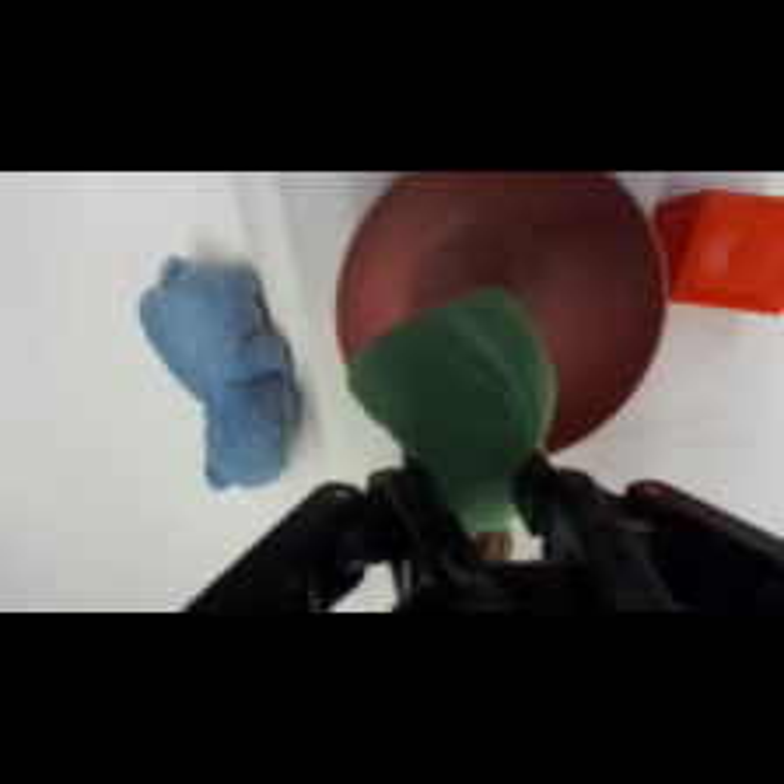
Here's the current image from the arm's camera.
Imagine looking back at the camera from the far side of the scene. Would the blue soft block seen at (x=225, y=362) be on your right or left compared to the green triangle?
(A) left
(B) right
B
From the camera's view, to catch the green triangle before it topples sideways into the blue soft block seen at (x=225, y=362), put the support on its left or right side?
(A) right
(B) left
B
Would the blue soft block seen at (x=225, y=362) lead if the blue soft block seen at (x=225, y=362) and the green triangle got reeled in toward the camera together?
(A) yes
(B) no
B
